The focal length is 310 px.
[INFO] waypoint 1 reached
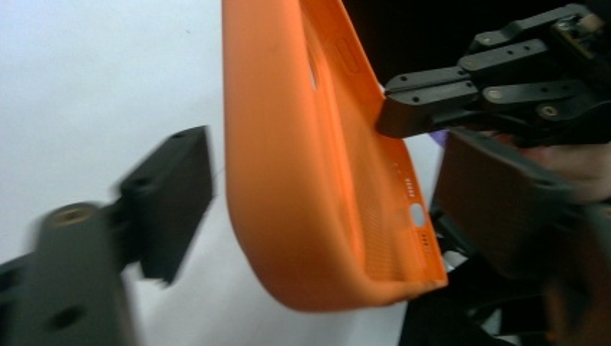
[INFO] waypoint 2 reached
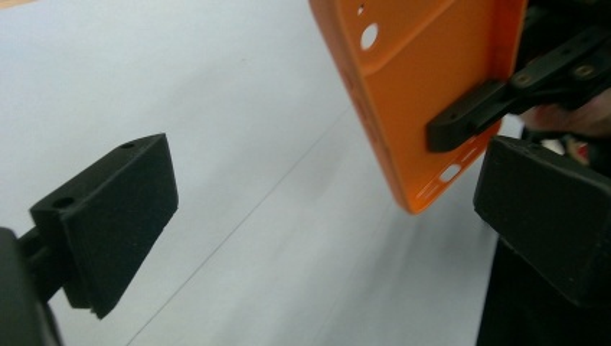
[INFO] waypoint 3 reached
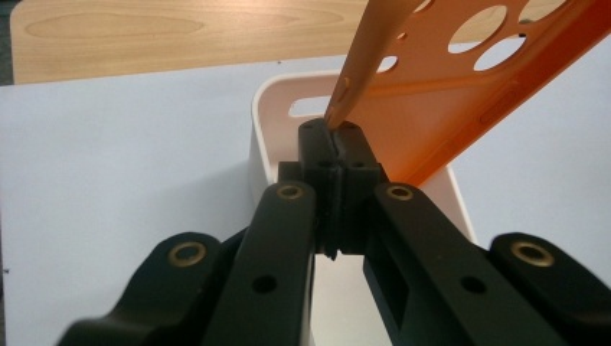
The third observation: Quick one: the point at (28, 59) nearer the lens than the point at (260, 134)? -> Nope
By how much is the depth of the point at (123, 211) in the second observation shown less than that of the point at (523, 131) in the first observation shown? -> 6.9 centimetres
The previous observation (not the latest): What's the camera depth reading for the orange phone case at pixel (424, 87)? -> 13.3 centimetres
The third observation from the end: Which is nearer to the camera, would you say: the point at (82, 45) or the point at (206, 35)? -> The point at (82, 45)
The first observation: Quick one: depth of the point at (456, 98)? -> 12.9 centimetres
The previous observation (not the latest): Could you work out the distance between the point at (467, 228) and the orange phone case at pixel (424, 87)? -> 22.3 centimetres
